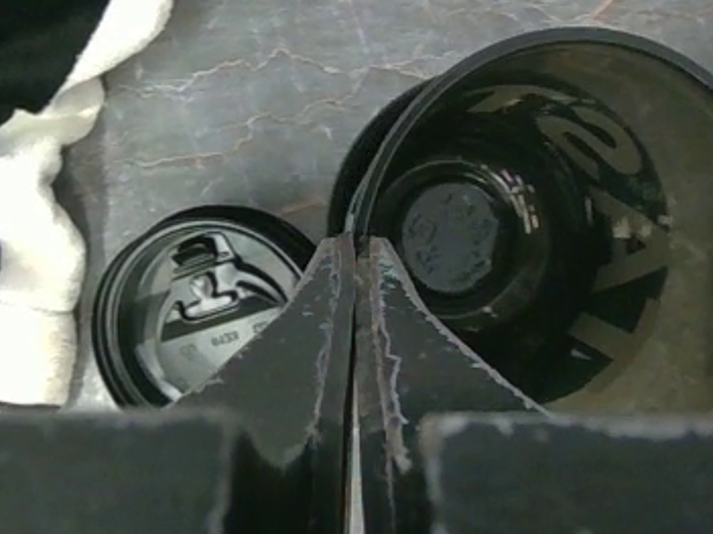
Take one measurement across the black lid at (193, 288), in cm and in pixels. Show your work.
True size ≈ 9.0 cm
Edge pixels: (101, 372), (273, 216)
Size in pixels = √((273 - 101)² + (372 - 216)²) = 232 px
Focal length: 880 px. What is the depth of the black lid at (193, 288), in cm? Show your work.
Depth = focal length × true size / size in pixels = 880 × 9.0 / 232 = 34.1 cm
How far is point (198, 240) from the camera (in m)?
0.339
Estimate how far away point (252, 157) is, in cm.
37.5
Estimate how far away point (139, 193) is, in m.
0.377
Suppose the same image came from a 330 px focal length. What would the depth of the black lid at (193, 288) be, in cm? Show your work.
Depth = focal length × true size / size in pixels = 330 × 9.0 / 232 = 12.8 cm
